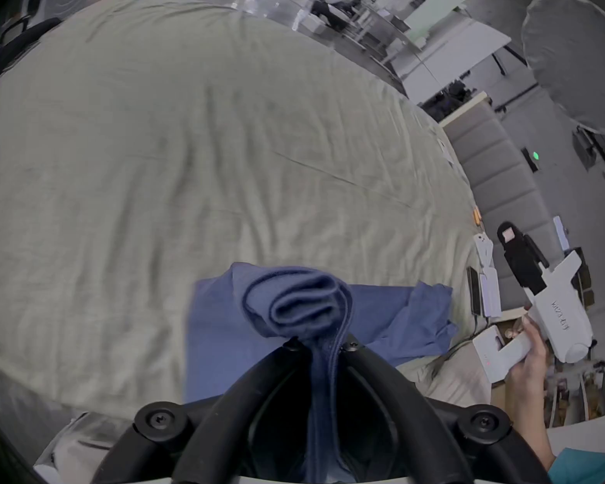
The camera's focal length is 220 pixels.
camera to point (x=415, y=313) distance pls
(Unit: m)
About 0.333 m

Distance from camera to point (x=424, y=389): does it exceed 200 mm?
Yes

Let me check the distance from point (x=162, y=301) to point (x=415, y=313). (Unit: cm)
About 37.0 cm

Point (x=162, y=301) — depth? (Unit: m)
About 0.196 m

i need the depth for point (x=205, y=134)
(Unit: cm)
About 28.1 cm

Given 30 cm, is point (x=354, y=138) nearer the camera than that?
No

